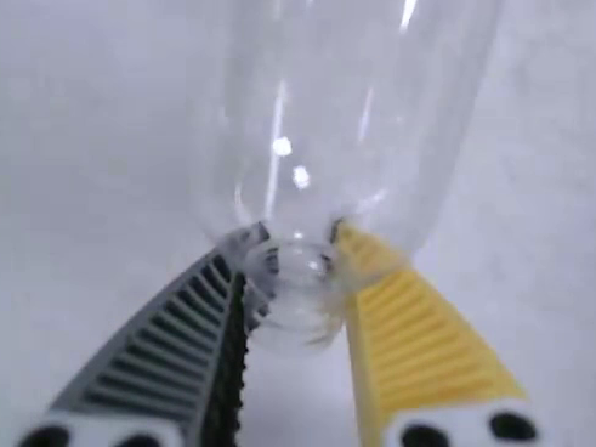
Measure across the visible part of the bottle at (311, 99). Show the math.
True span ≈ 7.4 cm
Endpoints: (197, 92), (470, 109)
Apparent span = √((470 − 197)² + (109 − 92)²) = 274 px
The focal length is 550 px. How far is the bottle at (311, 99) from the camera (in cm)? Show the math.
Distance = focal length × true span ÷ apparent span = 550 × 7.4 ÷ 274 = 14.9 cm
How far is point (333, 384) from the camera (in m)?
0.181
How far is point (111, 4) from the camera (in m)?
0.141
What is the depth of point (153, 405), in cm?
8.2
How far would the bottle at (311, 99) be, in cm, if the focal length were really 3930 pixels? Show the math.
Distance = focal length × true span ÷ apparent span = 3930 × 7.4 ÷ 274 = 106.1 cm
